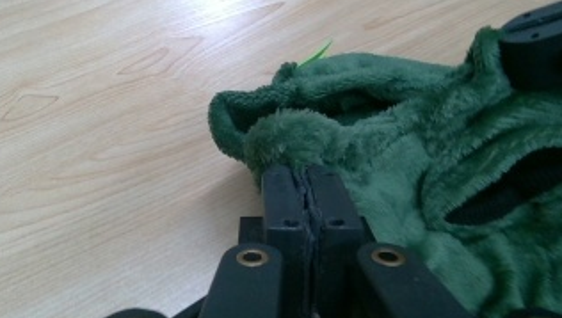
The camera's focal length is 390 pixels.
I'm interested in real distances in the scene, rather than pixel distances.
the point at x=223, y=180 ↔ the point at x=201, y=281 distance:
0.055 metres.
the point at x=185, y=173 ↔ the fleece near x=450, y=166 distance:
0.127 metres.
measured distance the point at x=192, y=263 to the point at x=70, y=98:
0.125 metres.
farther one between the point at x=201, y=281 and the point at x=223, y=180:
The point at x=223, y=180.
